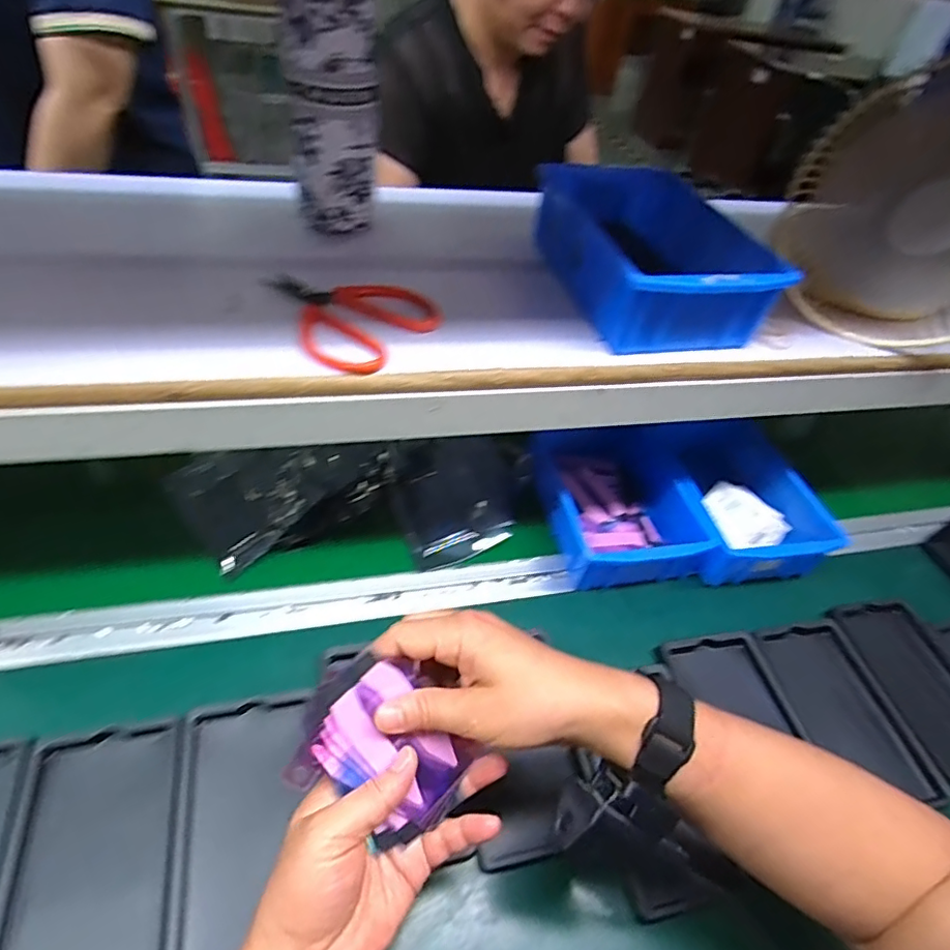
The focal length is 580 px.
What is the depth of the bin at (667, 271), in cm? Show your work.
Edge pixels: (540, 167), (754, 334)
Real size across the view ~ 22.0 cm
Size in the image = sqrt((754 - 540)**2 + (334 - 167)**2) = 271 px
Depth = focal length * real size / size in the image = 580 * 22.0 / 271 = 47.1 cm
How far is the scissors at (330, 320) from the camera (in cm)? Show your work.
Edge pixels: (269, 287), (434, 303)
Real size across the view ~ 11.8 cm
Size in the image = sqrt((434 - 269)**2 + (303 - 287)**2) = 166 px
Depth = focal length * real size / size in the image = 580 * 11.8 / 166 = 41.2 cm
